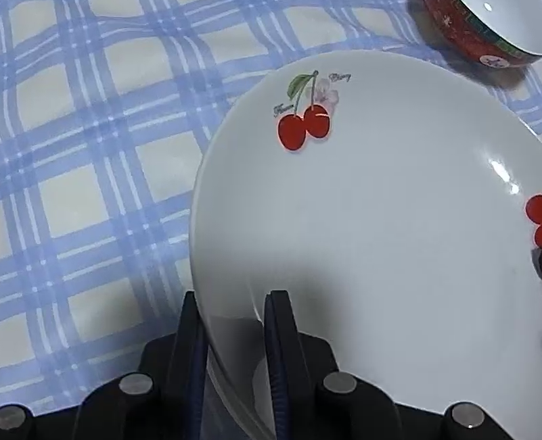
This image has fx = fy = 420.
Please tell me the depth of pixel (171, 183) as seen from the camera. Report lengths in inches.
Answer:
7.3 inches.
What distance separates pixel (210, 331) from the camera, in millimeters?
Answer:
112 millimeters.
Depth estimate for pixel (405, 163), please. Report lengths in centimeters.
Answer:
17.6 centimeters.
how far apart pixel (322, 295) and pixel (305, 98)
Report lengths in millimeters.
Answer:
77 millimeters.
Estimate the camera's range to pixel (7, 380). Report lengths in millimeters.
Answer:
145 millimeters.
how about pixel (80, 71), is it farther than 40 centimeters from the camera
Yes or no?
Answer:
No.
